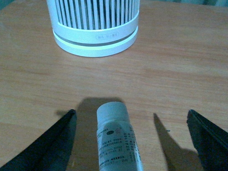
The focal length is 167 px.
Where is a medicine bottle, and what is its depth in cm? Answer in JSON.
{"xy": [117, 144], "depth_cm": 11.6}
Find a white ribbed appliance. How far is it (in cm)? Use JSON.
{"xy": [93, 14], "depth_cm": 19.0}
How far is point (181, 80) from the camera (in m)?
0.198
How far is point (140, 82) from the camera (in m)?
0.194
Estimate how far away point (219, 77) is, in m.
0.203
